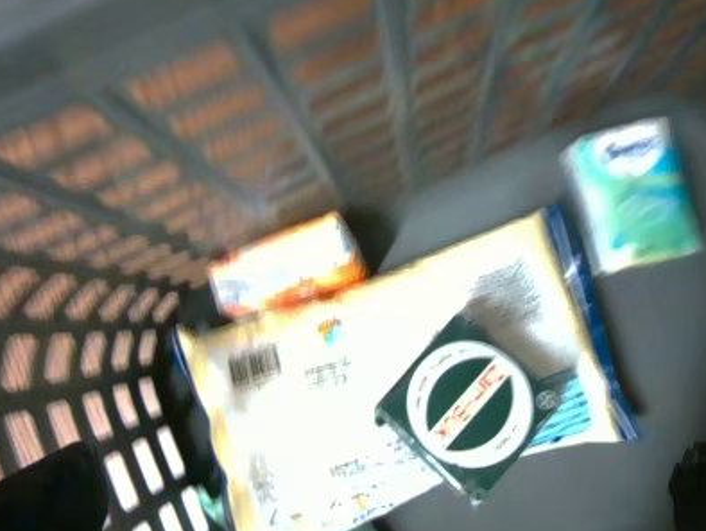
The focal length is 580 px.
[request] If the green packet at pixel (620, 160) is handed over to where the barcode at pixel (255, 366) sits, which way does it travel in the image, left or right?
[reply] Left
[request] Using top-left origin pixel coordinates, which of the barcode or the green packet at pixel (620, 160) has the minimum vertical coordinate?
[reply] The green packet
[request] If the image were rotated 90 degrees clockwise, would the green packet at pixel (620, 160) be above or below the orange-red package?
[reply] Below
